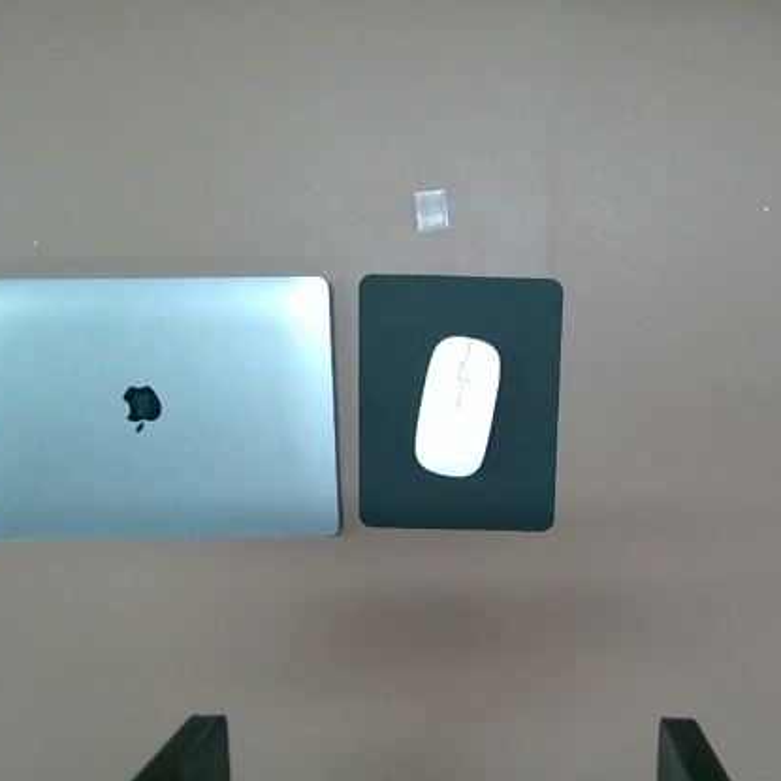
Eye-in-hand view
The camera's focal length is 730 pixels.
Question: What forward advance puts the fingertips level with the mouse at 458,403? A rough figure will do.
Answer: approximately 0.43 m

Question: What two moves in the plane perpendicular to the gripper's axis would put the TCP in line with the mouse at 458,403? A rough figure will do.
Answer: 0.02 m left, 0.07 m up

